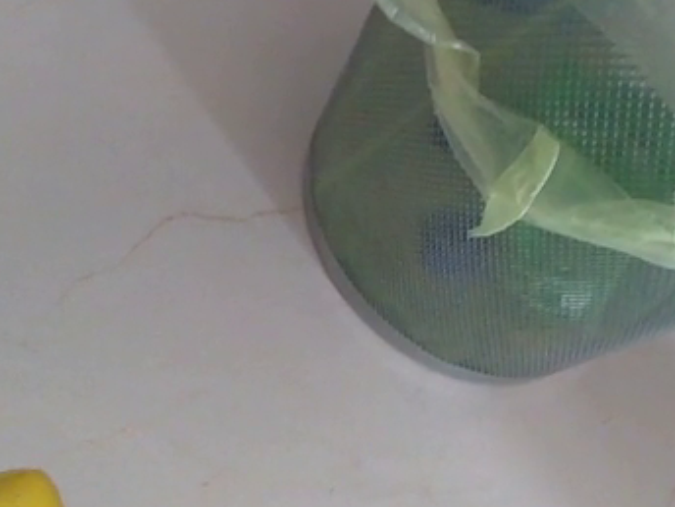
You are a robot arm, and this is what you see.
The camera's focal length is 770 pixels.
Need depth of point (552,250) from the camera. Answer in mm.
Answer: 277
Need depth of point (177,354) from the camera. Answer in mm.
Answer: 369
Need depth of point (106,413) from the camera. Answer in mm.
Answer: 349
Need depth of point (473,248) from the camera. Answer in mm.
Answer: 304
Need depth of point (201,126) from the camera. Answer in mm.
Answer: 422
